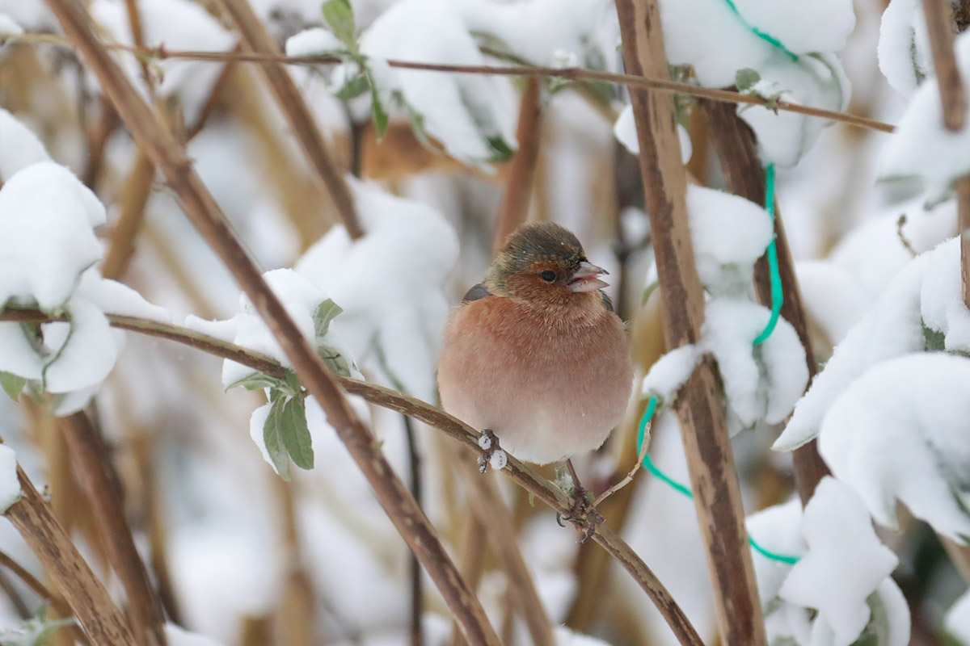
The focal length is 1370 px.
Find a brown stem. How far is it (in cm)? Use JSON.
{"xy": [503, 68], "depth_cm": 37.6}
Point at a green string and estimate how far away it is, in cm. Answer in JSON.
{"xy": [757, 341], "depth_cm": 38.1}
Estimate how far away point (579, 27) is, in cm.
43.8
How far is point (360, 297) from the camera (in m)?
0.44
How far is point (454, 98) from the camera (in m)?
0.43
